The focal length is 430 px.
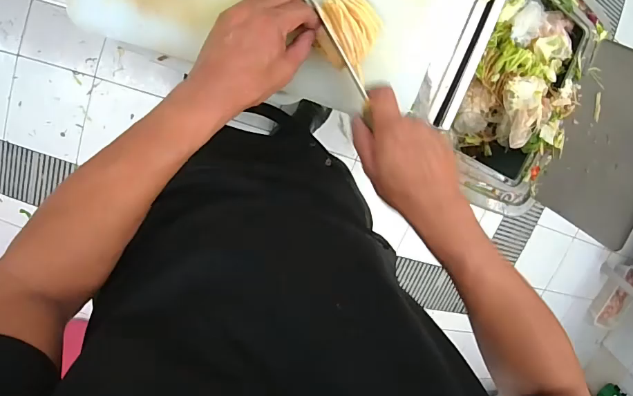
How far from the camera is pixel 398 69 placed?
0.44 m

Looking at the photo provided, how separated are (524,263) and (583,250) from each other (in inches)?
15.89

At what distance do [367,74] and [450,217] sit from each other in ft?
0.57

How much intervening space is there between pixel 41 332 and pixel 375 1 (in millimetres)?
418

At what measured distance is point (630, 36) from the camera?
4.560ft

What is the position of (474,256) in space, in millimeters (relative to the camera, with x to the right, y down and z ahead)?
(139, 52, 352)

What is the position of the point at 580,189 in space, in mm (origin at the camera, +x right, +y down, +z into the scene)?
(490, -11, 678)

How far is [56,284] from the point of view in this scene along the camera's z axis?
10.40 inches

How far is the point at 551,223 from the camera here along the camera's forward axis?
1.72 m

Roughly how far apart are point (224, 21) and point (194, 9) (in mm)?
73

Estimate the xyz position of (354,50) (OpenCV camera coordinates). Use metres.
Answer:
(0.039, -0.150, 0.413)

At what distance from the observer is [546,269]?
1.79 metres

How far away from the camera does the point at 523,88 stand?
27.13 inches

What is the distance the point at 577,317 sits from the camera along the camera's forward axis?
2.15 m

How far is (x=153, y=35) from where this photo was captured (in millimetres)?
385

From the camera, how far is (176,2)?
1.219ft

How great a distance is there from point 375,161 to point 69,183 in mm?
267
